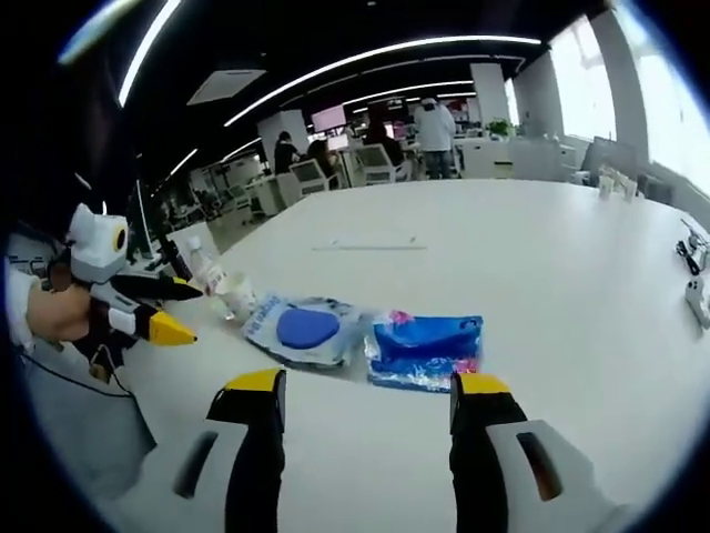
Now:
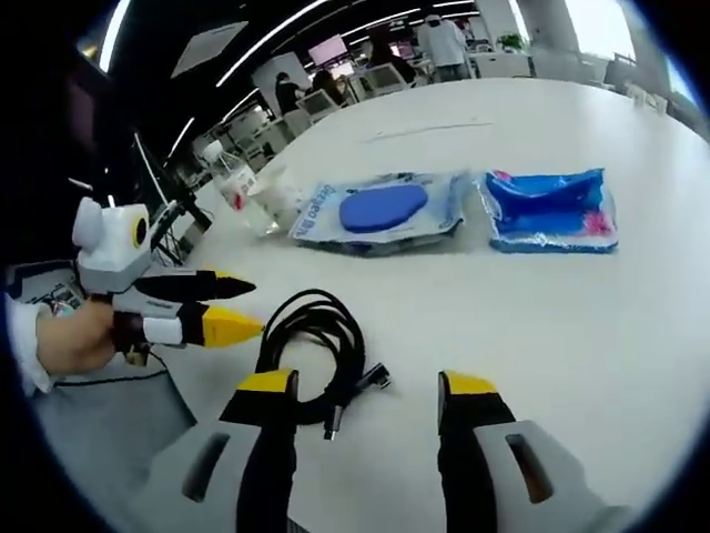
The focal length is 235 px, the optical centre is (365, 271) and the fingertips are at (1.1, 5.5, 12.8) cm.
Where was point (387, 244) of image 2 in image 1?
[299, 363]
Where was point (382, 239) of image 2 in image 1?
[296, 358]
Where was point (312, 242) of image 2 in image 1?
[255, 343]
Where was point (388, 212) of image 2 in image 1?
[308, 335]
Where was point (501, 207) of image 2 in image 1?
[382, 351]
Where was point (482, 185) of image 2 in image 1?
[372, 331]
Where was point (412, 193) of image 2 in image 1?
[328, 322]
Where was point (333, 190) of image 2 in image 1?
[278, 301]
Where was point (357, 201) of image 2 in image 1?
[291, 318]
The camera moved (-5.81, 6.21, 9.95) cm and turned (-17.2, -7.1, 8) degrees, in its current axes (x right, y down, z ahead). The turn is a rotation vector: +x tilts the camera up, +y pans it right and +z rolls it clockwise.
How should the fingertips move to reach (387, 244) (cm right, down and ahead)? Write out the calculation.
Match in image 1: (299, 363)
Lens distortion: too large to triangulate
Depth by eye ≈ 21.3 cm
Right of the camera = (x - centre x) * depth / focal length = (387 - 365) * 21.3 / 235 = 2.0 cm
Down from the camera = (y - centre y) * depth / focal length = (244 - 271) * 21.3 / 235 = -2.4 cm
Offset = (right, down, depth) - fingertips = (2.0, -2.4, 21.3) - (1.1, 5.5, 12.8) = (0.9, -7.9, 8.5) cm
Between the fingers? no
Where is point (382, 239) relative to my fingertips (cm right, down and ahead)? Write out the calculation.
Match in image 1: (296, 358)
Lens distortion: too large to triangulate
Depth by eye ≈ 21.6 cm
Right of the camera = (x - centre x) * depth / focal length = (382 - 365) * 21.6 / 235 = 1.6 cm
Down from the camera = (y - centre y) * depth / focal length = (239 - 271) * 21.6 / 235 = -2.9 cm
Offset = (right, down, depth) - fingertips = (1.6, -2.9, 21.6) - (1.1, 5.5, 12.8) = (0.5, -8.4, 8.8) cm
Between the fingers? no
